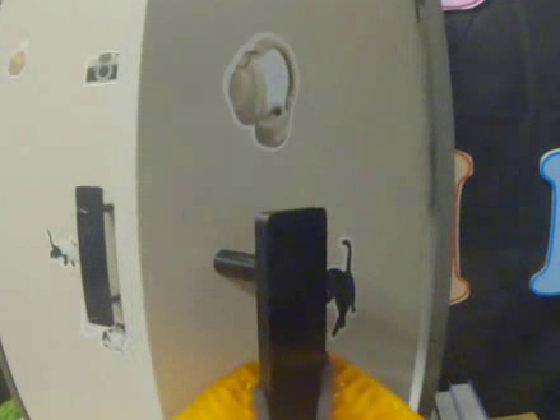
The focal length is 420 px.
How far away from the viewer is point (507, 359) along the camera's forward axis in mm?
648

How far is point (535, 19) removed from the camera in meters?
0.541

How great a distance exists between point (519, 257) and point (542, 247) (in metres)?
0.046

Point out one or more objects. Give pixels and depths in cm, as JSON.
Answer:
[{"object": "small box", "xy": [468, 412], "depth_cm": 44.8}]

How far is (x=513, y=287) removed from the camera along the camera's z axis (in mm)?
624

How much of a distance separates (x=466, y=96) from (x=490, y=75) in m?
0.062

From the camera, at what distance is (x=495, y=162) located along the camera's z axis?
0.603m

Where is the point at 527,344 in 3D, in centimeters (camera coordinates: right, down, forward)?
(45.9, 29.5, 63.1)

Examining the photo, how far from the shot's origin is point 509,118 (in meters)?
0.584

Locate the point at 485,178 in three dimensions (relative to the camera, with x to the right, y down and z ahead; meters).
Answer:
(0.339, -0.056, 0.613)

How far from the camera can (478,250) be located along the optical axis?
635 mm

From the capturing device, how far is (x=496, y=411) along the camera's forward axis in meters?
0.678

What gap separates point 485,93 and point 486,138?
0.283 feet

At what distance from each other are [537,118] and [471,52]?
170 mm

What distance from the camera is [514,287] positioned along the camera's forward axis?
623mm
